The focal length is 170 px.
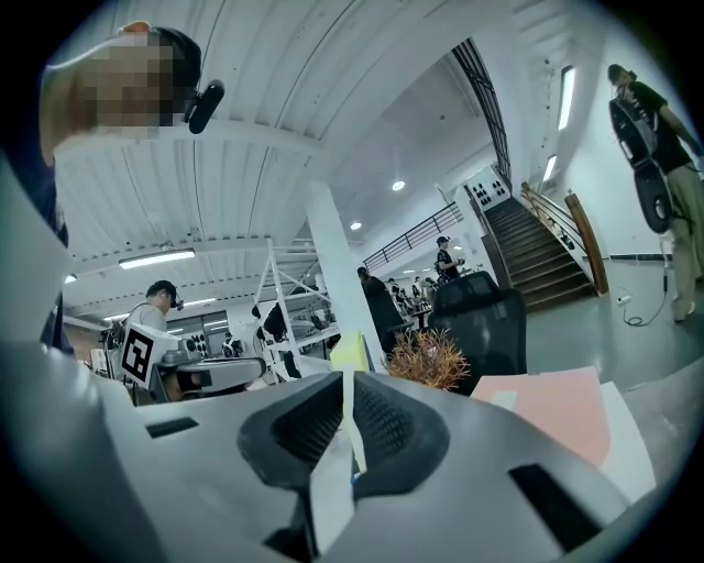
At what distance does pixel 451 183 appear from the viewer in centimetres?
586.9

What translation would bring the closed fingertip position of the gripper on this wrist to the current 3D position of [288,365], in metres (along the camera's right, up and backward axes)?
(-0.519, -0.617, -1.148)

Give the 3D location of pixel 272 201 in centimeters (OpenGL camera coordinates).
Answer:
(-107.8, 112.8, -198.2)

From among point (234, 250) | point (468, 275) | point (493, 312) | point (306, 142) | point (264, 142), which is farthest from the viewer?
point (234, 250)

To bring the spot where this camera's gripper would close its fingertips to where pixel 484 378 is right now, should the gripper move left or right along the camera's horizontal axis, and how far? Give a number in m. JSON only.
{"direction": "right", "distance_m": 0.400}

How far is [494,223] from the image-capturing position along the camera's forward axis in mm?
3668

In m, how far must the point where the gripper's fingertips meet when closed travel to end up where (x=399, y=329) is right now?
1.327

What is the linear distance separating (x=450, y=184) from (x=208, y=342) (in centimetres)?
1127.7

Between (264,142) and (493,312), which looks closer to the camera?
(493,312)

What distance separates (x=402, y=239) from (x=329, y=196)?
592.2cm

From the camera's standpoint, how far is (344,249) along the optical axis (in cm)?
159.0

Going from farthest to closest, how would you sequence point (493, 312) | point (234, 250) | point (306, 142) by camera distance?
point (234, 250) > point (306, 142) > point (493, 312)

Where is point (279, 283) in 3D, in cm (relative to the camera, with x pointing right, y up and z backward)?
(-61.0, 1.7, -133.9)

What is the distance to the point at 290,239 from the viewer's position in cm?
254.3

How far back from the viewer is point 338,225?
5.349 feet

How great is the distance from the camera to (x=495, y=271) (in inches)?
73.56

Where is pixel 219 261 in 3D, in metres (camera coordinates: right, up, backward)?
(-2.621, 0.475, -2.761)

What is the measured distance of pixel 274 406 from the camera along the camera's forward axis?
0.064 metres

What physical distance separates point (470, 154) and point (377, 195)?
4.002 m

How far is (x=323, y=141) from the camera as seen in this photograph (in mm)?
1335

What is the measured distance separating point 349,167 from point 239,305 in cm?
571.6

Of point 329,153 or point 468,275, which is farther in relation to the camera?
point 329,153

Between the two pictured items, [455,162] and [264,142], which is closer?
[264,142]

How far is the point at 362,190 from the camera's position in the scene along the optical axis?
18.789 ft

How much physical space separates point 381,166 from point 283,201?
4.419 metres

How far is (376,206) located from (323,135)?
6.059 m

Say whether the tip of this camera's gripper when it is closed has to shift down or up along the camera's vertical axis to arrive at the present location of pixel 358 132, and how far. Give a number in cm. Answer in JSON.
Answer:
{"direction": "up", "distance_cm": 140.5}
